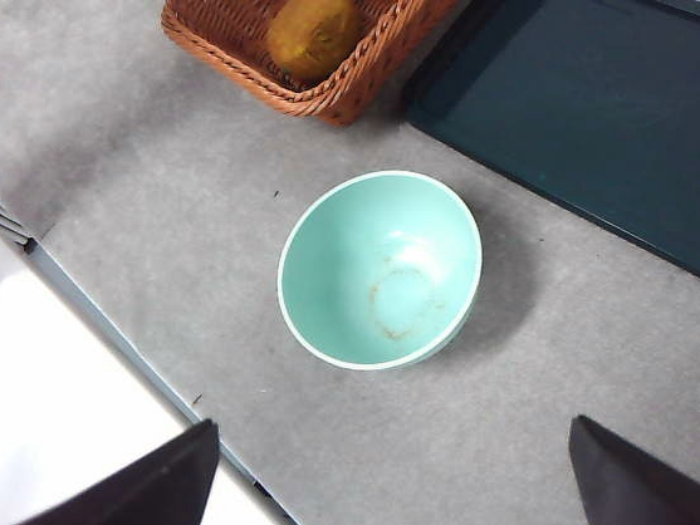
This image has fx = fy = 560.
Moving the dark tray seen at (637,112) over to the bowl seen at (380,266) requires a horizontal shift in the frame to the left.
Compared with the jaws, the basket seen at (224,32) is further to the left in the image.
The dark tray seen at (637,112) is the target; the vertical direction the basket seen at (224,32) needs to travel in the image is down.
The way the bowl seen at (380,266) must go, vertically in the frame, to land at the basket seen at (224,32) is up.
